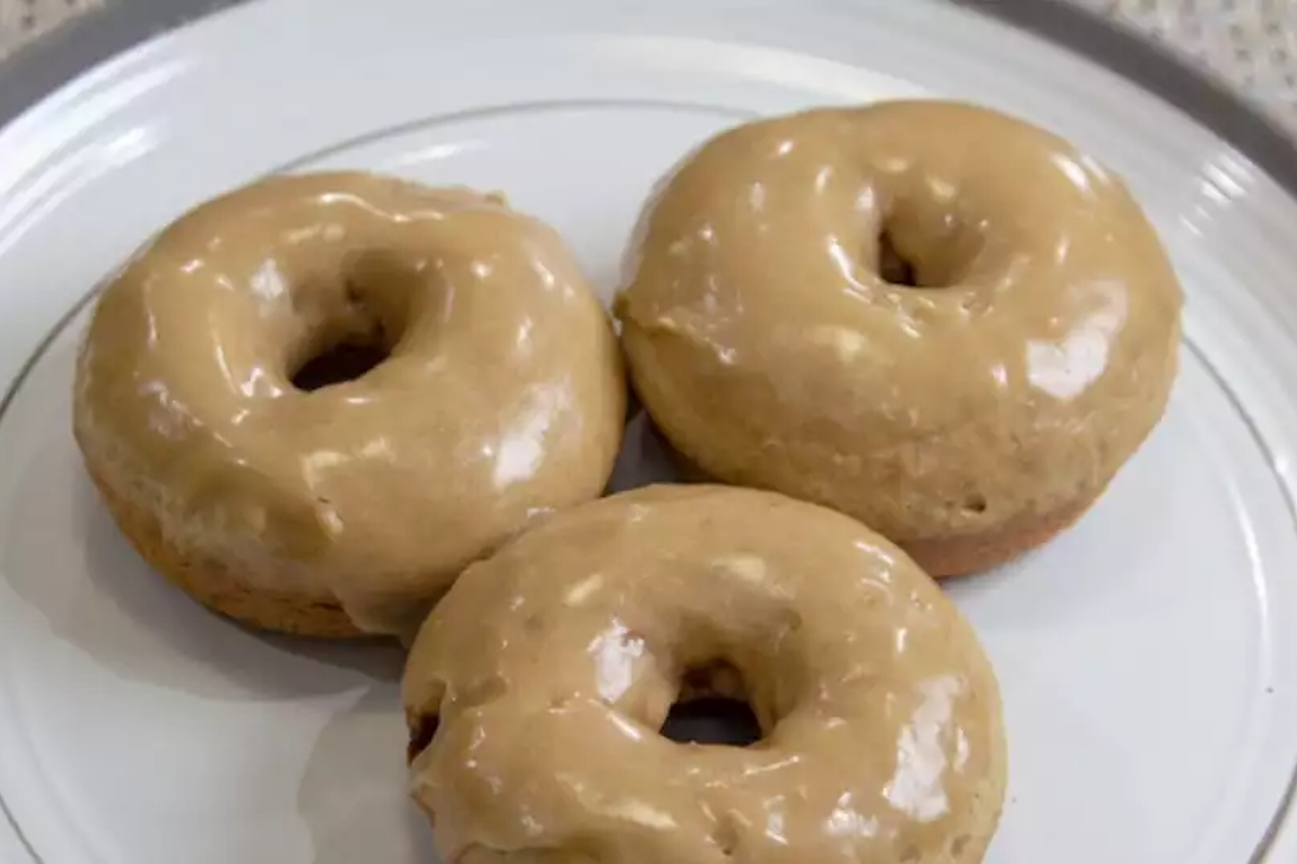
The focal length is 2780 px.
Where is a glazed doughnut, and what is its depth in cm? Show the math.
Pixel: (685, 813)
Edges: (404, 688), (1000, 805)
Span in the image = √((1000 - 404)² + (805 - 688)²) = 607 px
Physical span ≈ 8.0 cm
Depth = focal length × physical span / span in the image = 2780 × 8.0 / 607 = 36.6 cm
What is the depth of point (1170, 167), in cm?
46.5
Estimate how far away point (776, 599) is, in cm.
37.9
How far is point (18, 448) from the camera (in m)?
0.42
